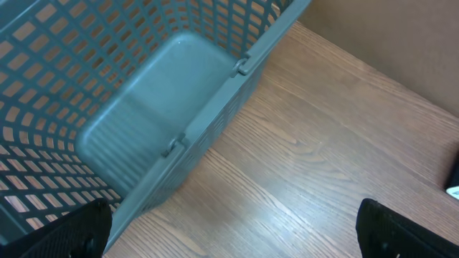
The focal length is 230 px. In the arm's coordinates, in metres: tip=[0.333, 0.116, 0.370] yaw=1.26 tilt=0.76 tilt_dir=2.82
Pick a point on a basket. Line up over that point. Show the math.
Basket: pixel (143, 114)
Spot straight below the gripper: (228, 204)
Error right in the image ≈ -0.178 m
Error up in the image ≈ 0.179 m
Image right, in the arm's axes = (cos(yaw), sin(yaw)) = (cos(1.26), sin(1.26)) = (0.306, 0.952)
Image up, in the arm's axes = (-sin(yaw), cos(yaw)) = (-0.952, 0.306)
Move = error right * image right + error up * image up = -0.178 * (0.306, 0.952) + 0.179 * (-0.952, 0.306) = (-0.225, -0.115) m
New position = tip + move = (0.333, 0.116) + (-0.225, -0.115) = (0.108, 0.001) m
Length of the move = sqrt((-0.225)^2 + (-0.115)^2) = 0.253 m
Lined up already (within 0.02 m)? 0.253 >= 0.02, so no
